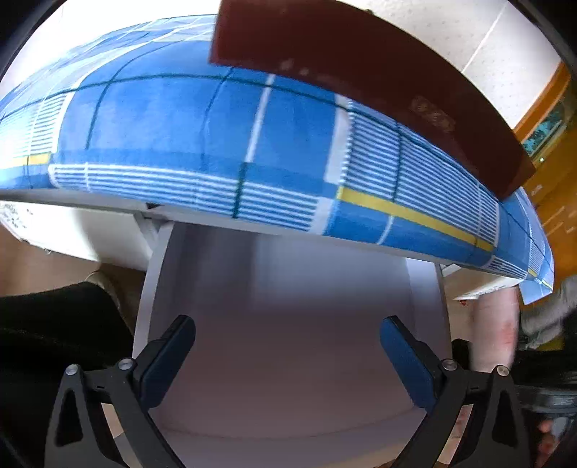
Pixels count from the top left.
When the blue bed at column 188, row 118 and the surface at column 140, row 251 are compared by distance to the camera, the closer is the blue bed at column 188, row 118.
